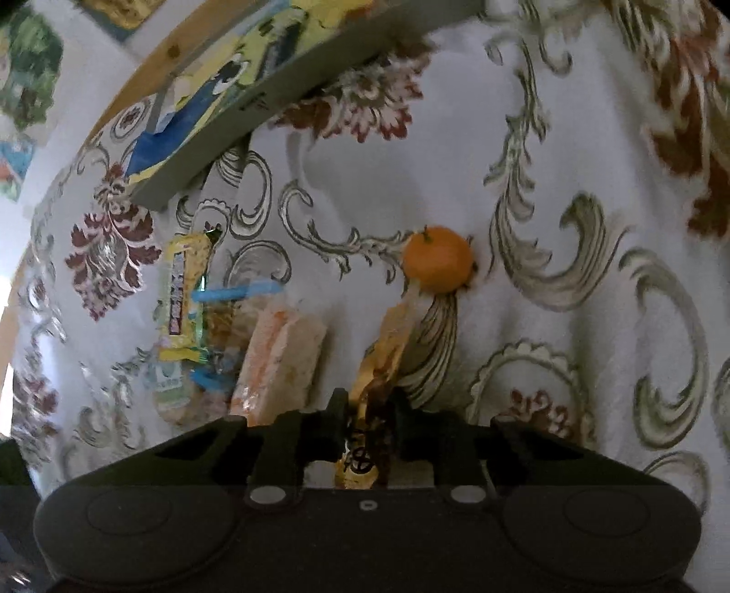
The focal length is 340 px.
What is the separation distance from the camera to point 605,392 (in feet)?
0.335

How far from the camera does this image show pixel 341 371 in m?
0.191

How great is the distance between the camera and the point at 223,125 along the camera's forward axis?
8.62 inches

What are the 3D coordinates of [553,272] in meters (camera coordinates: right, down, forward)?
(0.084, -0.019, 0.138)

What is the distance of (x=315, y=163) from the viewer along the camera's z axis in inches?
8.50

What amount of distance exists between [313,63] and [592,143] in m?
0.184

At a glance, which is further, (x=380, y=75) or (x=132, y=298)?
(x=132, y=298)

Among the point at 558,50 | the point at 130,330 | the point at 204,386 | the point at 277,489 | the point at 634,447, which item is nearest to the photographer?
the point at 277,489

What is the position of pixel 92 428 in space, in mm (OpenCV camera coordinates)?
(-323, 133, 285)

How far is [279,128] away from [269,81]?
3.9 cm

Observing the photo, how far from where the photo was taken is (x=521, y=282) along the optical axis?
0.490ft

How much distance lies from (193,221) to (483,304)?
0.252 metres

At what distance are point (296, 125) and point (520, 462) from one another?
0.818 ft

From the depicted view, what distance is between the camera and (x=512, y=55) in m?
0.150

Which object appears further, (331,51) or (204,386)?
(204,386)

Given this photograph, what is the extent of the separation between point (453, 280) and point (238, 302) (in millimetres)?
157

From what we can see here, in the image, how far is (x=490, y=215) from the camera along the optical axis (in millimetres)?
179

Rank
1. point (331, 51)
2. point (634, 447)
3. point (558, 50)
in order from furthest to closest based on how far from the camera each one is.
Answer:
point (331, 51), point (558, 50), point (634, 447)

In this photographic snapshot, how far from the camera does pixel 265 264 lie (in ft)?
0.760

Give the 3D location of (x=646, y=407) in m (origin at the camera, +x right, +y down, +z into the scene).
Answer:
(0.103, 0.034, 0.091)

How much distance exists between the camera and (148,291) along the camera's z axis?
1.029ft

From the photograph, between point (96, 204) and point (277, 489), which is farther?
point (96, 204)

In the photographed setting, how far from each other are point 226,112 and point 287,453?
24.4cm
